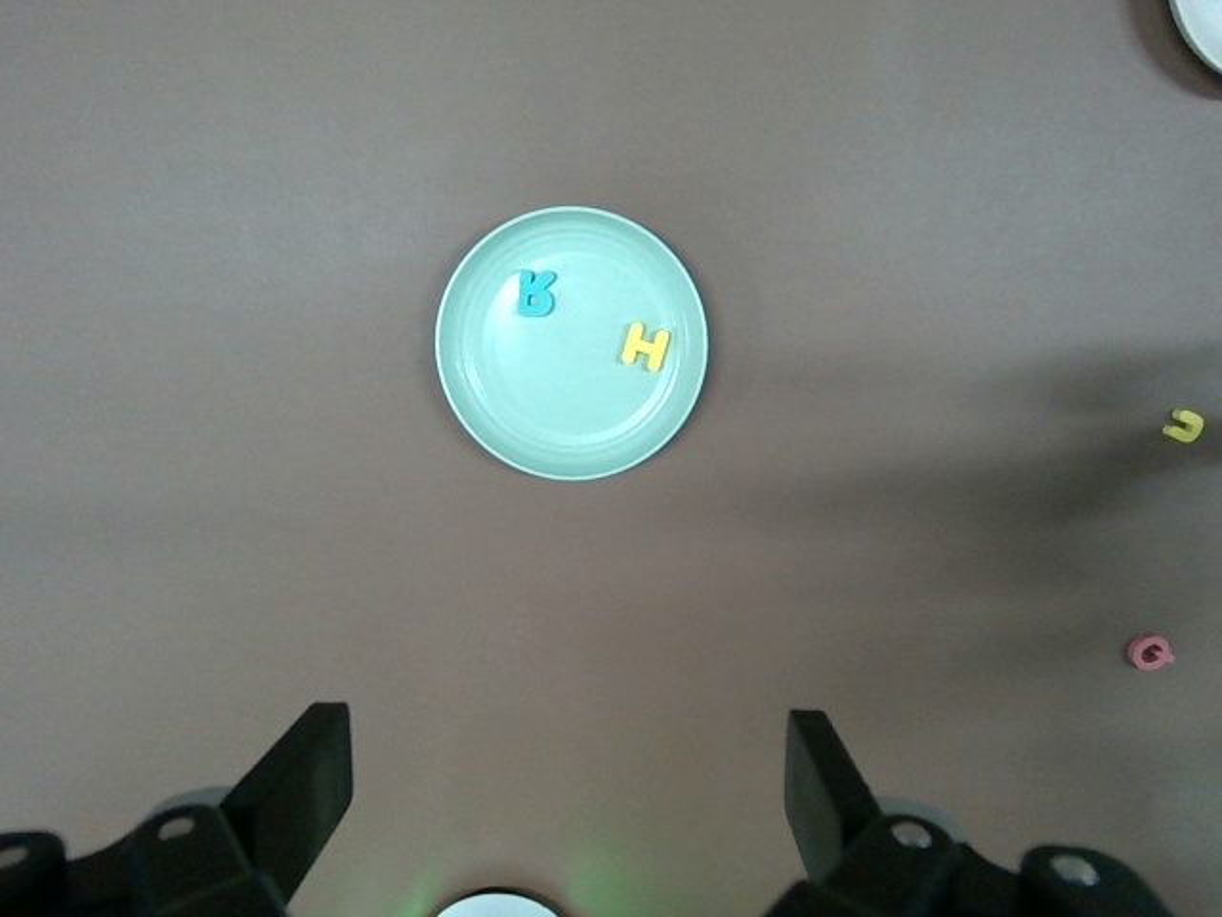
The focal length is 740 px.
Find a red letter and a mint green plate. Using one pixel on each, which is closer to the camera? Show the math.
Red letter: at (1146, 652), depth ≈ 65.4 cm
Mint green plate: at (571, 428), depth ≈ 57.9 cm
Compare the depths: 57.9 < 65.4
Closer to the camera: mint green plate
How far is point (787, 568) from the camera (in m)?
0.62
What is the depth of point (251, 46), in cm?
51.4
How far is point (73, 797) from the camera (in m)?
0.65
